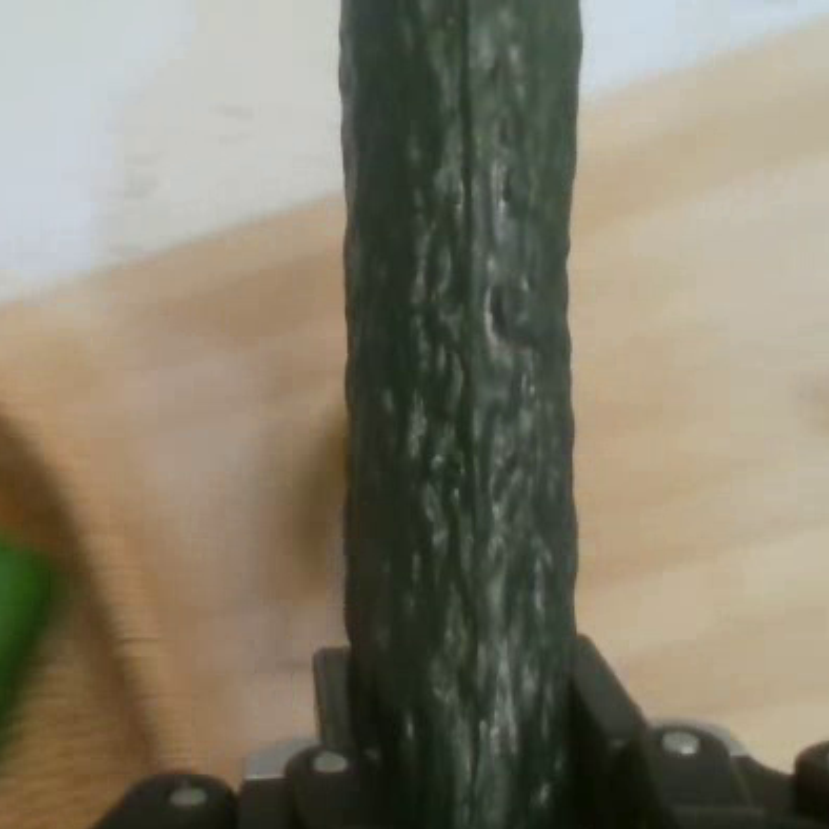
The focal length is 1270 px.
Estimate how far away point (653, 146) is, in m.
0.417
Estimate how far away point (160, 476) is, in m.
0.432
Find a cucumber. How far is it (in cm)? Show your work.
Location: (463, 421)
Endpoints: (350, 457), (571, 457)
Apparent span = 571 - 350 = 221 px
Physical span ≈ 2.8 cm
Distance = focal length × physical span / apparent span = 1270 × 2.8 / 221 = 16.1 cm
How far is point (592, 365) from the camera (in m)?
0.406
